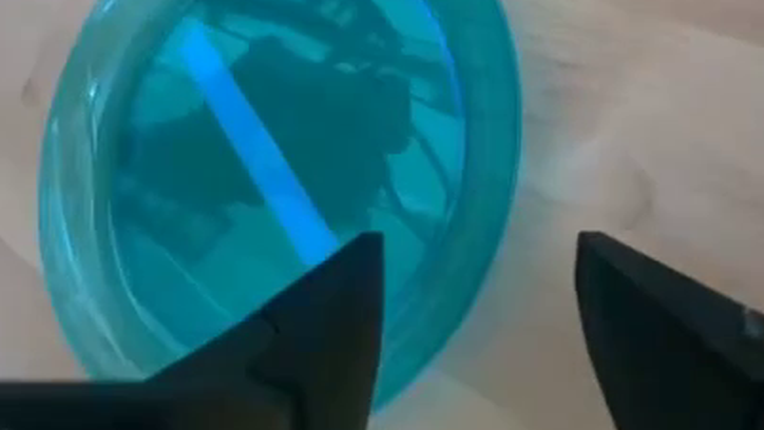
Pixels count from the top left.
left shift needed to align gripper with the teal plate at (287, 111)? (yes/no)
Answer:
yes
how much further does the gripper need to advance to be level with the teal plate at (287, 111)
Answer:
About 0.074 meters, forward only.
